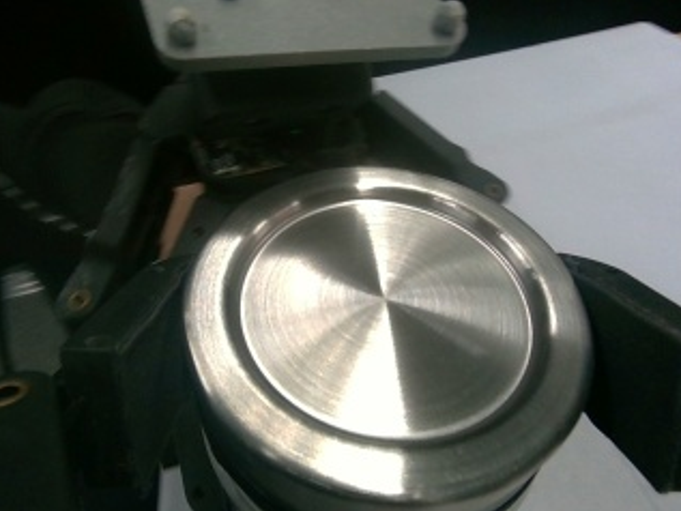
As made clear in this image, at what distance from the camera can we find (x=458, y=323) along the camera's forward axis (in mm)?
74

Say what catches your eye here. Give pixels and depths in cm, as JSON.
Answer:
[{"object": "brushed steel lid", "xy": [385, 320], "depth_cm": 7.4}]

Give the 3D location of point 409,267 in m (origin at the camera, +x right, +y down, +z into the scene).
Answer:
(0.012, 0.002, 0.080)

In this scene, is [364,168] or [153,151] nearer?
[364,168]

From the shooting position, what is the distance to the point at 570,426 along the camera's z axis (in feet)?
0.216

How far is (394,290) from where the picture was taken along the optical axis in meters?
0.077

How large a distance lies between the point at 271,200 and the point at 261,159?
0.045m

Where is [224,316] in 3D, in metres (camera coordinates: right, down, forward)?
(-0.018, 0.009, 0.072)

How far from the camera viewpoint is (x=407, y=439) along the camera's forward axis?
0.062m

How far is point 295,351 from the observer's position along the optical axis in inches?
2.75

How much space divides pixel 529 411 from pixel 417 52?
2.70 inches

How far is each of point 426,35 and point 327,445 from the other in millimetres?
77

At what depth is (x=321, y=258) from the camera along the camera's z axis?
81 millimetres

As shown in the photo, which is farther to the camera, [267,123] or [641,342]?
[267,123]

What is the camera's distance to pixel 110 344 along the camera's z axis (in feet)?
0.196

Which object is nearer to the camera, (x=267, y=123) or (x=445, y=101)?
(x=267, y=123)

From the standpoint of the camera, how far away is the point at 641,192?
316 mm

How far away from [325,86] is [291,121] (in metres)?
0.015
